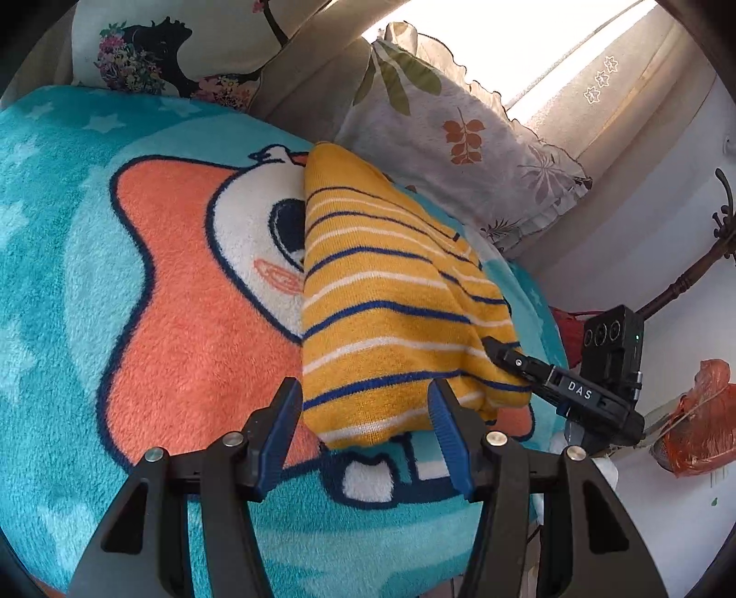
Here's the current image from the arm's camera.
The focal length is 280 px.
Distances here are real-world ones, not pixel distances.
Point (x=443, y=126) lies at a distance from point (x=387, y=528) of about 45 cm.
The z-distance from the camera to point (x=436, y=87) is 28 cm.
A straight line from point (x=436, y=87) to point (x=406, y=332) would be 33 cm long.
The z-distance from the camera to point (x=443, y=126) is 32 cm.
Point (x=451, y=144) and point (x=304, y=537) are 46 cm apart.
